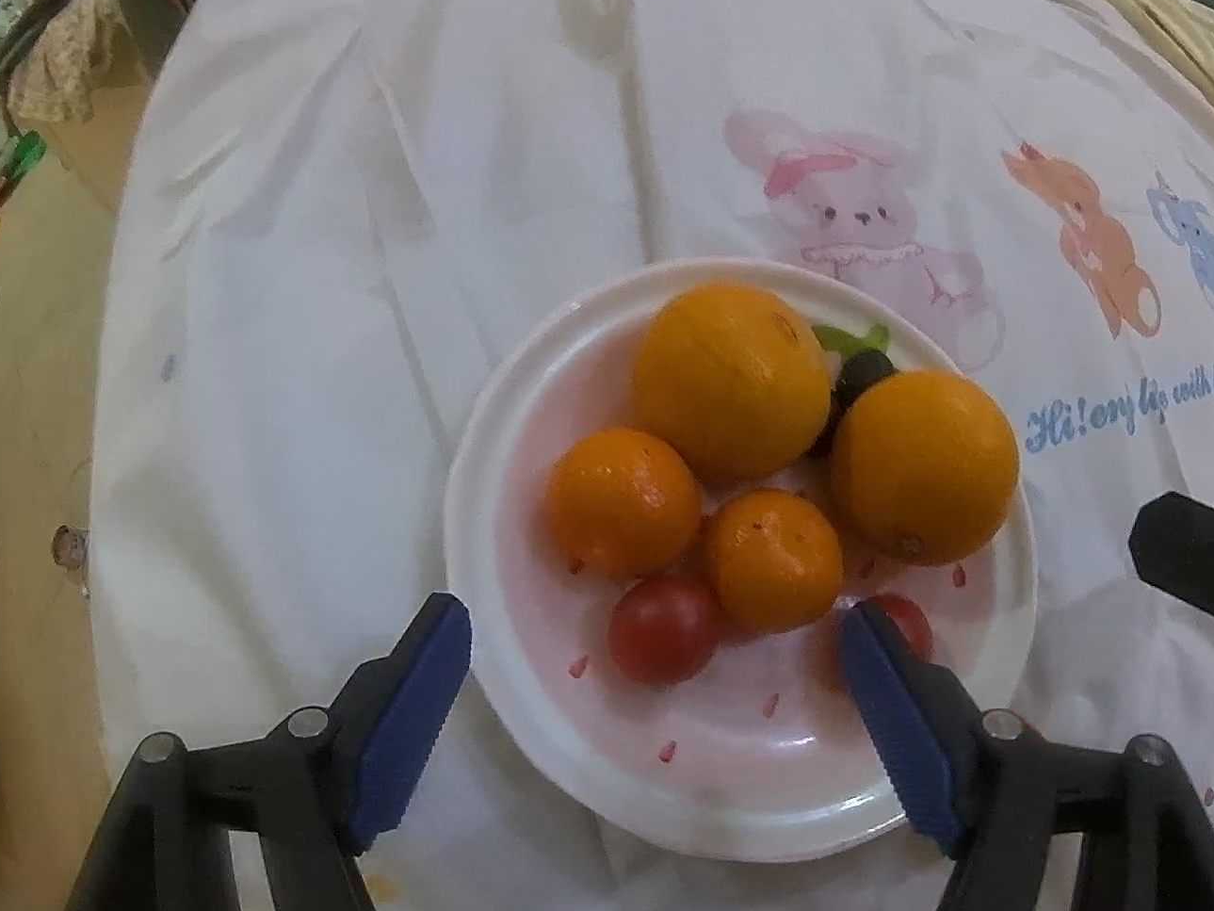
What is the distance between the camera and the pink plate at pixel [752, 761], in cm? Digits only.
15.8

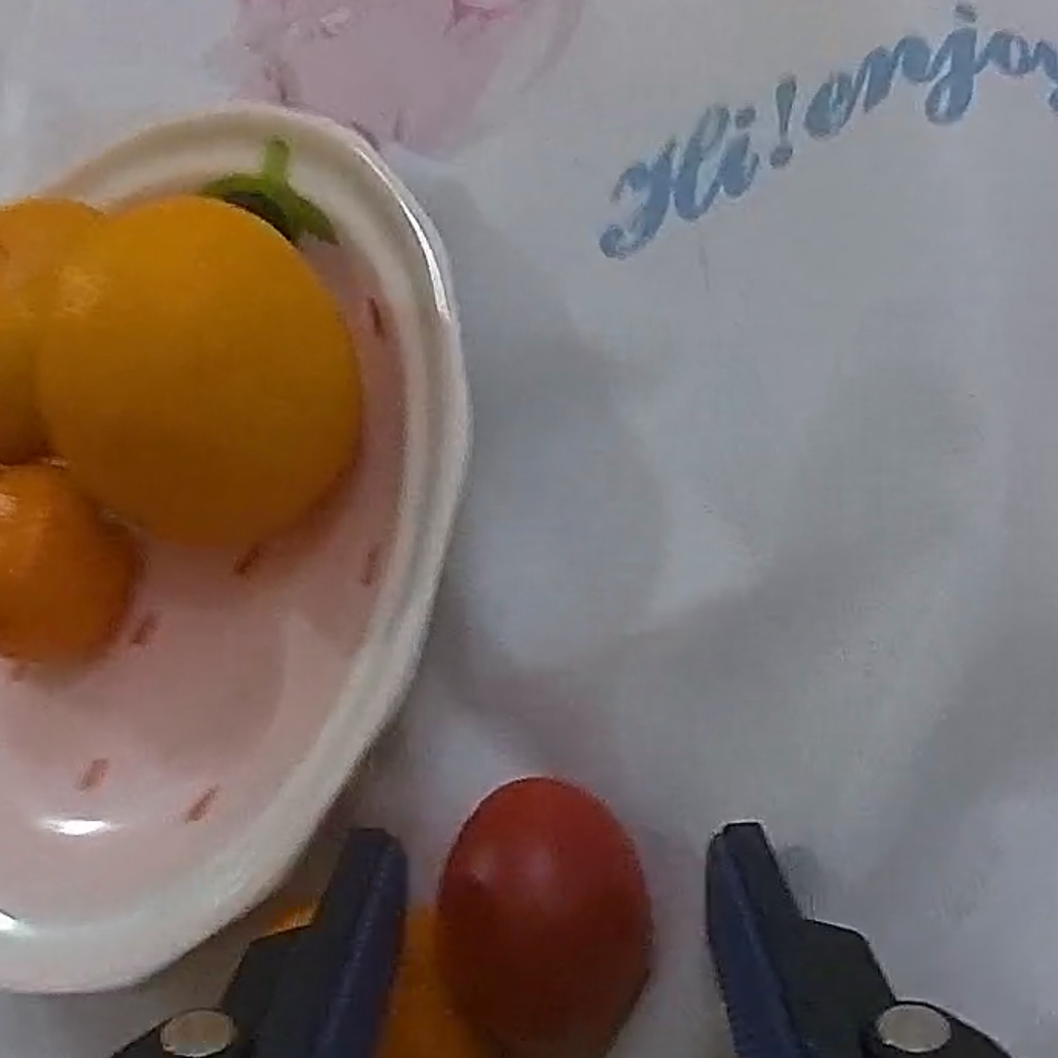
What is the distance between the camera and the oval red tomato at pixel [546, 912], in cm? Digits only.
12.0

